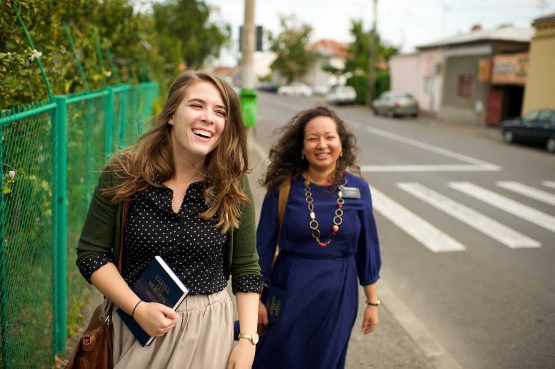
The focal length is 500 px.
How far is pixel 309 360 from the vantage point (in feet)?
9.21

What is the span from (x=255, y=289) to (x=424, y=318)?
3.20 meters

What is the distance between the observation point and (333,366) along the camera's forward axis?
2.83m

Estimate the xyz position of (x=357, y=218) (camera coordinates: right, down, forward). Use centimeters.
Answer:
(47, 20, 296)

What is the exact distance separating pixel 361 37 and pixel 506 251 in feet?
139

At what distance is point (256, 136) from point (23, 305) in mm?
14439

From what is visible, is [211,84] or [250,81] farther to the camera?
[250,81]

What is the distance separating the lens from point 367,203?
119 inches

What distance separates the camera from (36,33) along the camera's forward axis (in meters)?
3.97

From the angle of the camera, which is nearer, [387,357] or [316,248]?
[316,248]

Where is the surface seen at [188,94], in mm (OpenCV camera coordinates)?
(-333, -338, 1893)

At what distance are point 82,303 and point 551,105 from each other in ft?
69.5

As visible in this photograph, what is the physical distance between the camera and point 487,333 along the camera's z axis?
14.6ft

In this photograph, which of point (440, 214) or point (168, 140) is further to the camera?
point (440, 214)

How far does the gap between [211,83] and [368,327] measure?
1935 mm

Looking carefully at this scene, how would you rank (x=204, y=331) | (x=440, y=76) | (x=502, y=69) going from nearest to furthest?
(x=204, y=331)
(x=502, y=69)
(x=440, y=76)

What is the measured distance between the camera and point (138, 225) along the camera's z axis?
1.81 m

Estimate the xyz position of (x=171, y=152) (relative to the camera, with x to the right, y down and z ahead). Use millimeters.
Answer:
(-411, -125, 1964)

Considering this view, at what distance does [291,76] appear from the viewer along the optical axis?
226 ft

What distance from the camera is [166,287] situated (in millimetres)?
1712

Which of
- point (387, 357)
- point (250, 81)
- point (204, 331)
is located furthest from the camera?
point (250, 81)

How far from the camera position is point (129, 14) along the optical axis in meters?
7.55

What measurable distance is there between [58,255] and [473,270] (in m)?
4.59
